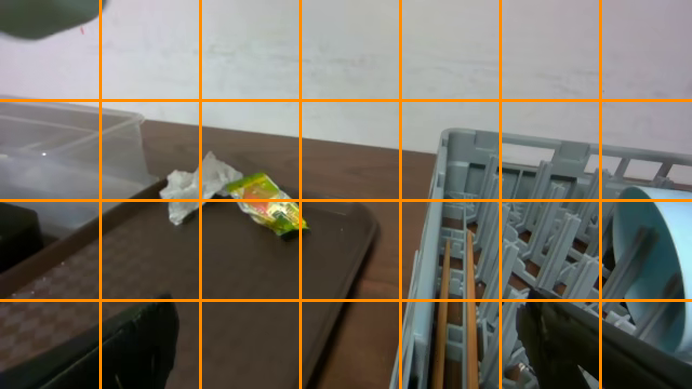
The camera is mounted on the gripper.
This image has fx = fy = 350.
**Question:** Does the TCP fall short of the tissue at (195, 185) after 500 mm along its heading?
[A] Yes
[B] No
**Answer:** B

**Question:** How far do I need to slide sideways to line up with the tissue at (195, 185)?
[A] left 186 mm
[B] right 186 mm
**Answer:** A

